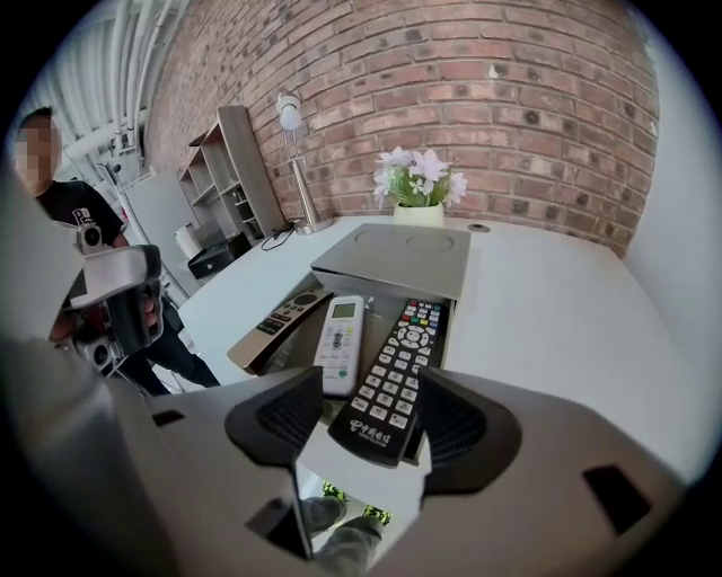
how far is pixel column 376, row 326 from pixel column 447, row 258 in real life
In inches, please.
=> 5.6 inches
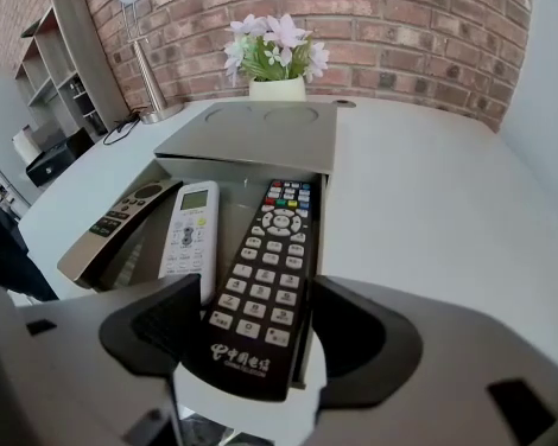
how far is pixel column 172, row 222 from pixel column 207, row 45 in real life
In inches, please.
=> 20.3 inches
